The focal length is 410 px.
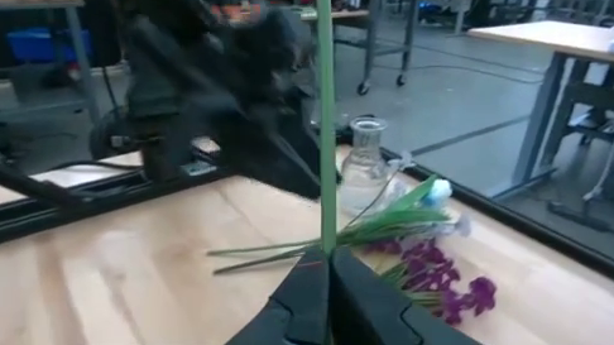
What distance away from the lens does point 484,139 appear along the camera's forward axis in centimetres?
312.5

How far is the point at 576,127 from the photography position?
2.655 m

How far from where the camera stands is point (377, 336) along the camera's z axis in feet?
0.213

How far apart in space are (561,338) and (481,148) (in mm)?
2774

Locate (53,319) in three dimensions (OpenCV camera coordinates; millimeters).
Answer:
(-266, 153, 407)

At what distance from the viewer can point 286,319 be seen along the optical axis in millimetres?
64

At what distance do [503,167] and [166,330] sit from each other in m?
2.722

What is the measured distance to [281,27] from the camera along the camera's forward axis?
0.995 ft

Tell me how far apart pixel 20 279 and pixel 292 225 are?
0.340 meters

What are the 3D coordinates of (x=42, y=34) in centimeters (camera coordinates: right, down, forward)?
(-200.8, -104.3, 303.9)

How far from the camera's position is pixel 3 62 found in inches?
122.64

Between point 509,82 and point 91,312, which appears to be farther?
point 509,82

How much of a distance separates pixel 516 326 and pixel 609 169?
2.608m

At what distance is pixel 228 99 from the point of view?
266mm

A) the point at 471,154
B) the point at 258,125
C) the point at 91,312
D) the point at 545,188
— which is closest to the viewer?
the point at 258,125

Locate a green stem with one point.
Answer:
[326,128]

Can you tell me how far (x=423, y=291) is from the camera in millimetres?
437

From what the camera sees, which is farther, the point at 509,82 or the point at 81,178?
the point at 509,82
